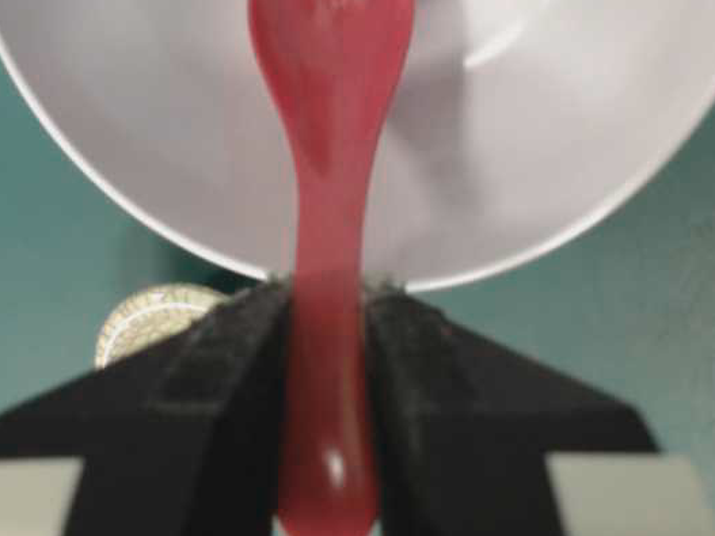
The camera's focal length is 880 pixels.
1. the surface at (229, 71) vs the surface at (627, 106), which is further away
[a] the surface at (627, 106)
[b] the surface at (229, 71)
[b] the surface at (229, 71)
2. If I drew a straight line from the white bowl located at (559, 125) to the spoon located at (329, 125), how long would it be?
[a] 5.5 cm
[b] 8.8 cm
[a] 5.5 cm
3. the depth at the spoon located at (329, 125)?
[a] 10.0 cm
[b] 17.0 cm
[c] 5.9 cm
[b] 17.0 cm
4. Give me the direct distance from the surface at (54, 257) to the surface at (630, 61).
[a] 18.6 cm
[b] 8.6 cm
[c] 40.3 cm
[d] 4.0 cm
[a] 18.6 cm
